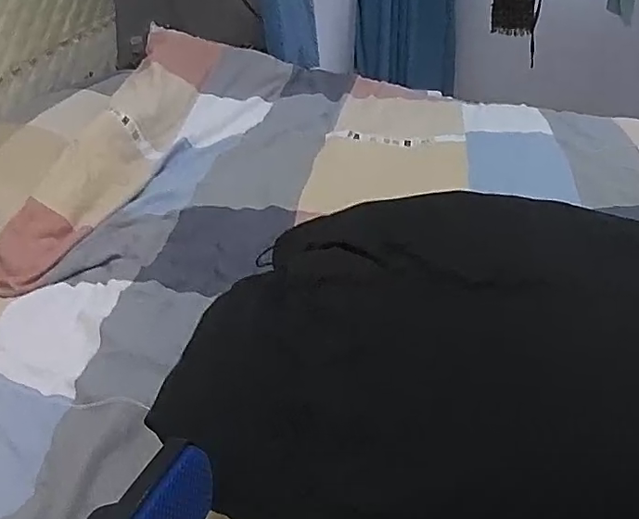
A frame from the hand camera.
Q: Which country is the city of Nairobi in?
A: Nairobi is in Kenya.
Q: How far into the scene is the point at column 572, row 292, counting from the camera? Give it in millimetres. Use a full sentence.
A: The distance between the lens and the point at column 572, row 292 is 368 mm.
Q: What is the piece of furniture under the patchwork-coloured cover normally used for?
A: Sleeping or resting.
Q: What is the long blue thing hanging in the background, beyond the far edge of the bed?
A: It looks like a blue curtain or hanging cloth.
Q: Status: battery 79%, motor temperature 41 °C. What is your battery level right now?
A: 79%.
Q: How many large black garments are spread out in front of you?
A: Just one.
Q: Could you tell me how far apart the checked bedspread near column 19, row 427 and the large black garment near column 509, row 391 really are? Give it in millimetres. Use a full sentence.
A: The large black garment near column 509, row 391 lies at a distance from the checked bedspread near column 19, row 427 of about 433 mm.
